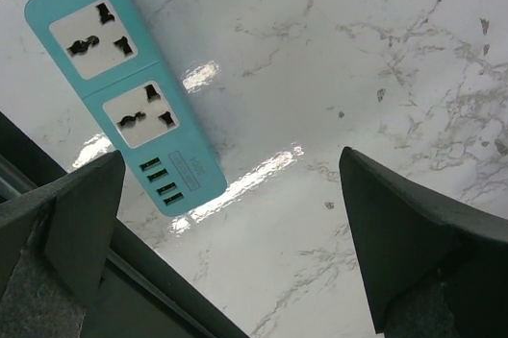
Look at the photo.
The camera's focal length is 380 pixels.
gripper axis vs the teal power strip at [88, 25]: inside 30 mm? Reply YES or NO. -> NO
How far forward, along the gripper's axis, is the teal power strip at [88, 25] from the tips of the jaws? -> 77 mm
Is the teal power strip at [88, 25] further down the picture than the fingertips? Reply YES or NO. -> NO
